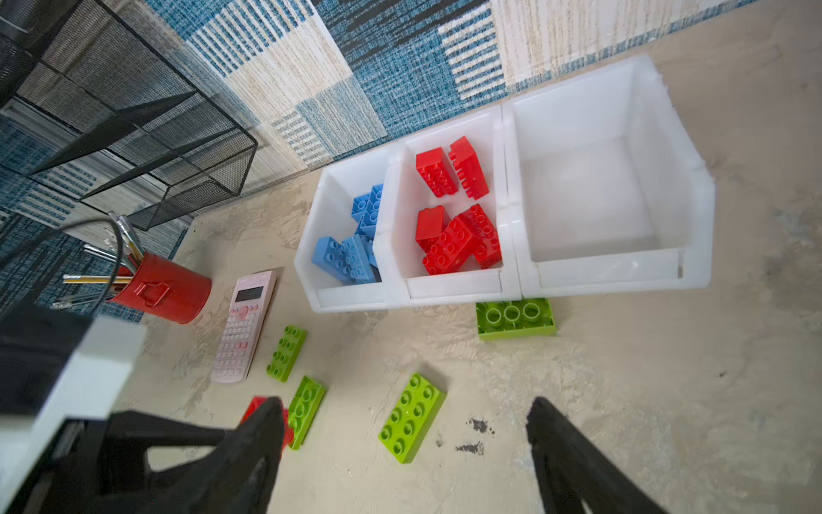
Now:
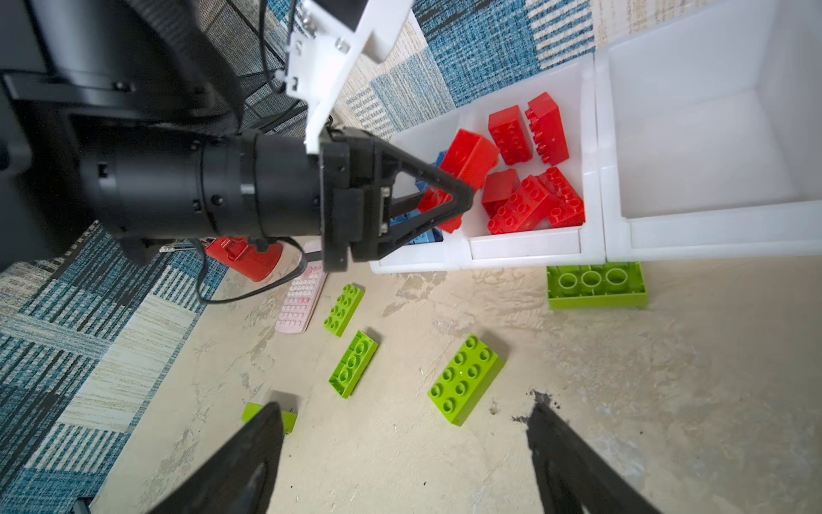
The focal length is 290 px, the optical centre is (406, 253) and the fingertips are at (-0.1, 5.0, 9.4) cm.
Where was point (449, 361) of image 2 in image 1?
[396, 401]
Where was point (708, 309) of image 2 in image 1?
[600, 333]
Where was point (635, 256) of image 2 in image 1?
[543, 293]
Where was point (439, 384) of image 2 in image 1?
[388, 426]
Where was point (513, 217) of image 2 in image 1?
[444, 255]
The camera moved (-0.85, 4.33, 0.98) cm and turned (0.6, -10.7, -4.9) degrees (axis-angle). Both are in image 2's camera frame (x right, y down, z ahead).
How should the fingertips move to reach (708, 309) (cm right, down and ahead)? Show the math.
In image 1: (600, 333)
Lens distortion: small
Corrected for the turn = (600, 333) rotated by (-0.6, 10.7, 4.9) degrees = (682, 371)
Parallax in y = 371 - 309 = 62 px
Pixels from centre = 371 - 253 = 118 px
Depth = (focal length * move down - pixels from centre * move ahead) / parallax = (290 * 4.33 - 118 * 0.98) / 62 = (1255.7 - 115.64) / 62 = 1140.06 / 62 = 18.4 cm
Right of the camera ~ 19.3 cm
Down from the camera ~ 3.3 cm
From the fingertips = (right, down, depth) - fingertips = (19.3, 3.3, 18.4) - (-0.1, 5.0, 9.4) = (19.4, -1.7, 9.0) cm
Would the fingertips close on that exact spot? no
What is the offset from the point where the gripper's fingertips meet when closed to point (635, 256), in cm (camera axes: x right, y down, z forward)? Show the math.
In image 1: (543, 293)
Lens distortion: small
Corrected for the turn = (543, 293) rotated by (-0.6, 10.7, 4.9) degrees = (612, 316)
Parallax in y = 316 - 256 = 60 px
Pixels from centre = 316 - 253 = 63 px
Depth = (focal length * move down - pixels from centre * move ahead) / parallax = (290 * 4.33 - 63 * 0.98) / 60 = (1255.7 - 61.74) / 60 = 1193.96 / 60 = 19.9 cm
Right of the camera = (x - centre x) * depth / focal length = (635 - 406) * 19.9 / 290 = 15.7 cm
Down from the camera = (y - centre y) * depth / focal length = (256 - 253) * 19.9 / 290 = 0.2 cm
From the fingertips = (right, down, depth) - fingertips = (15.7, 0.2, 19.9) - (-0.1, 5.0, 9.4) = (15.8, -4.8, 10.5) cm
Would the fingertips close on that exact spot? no
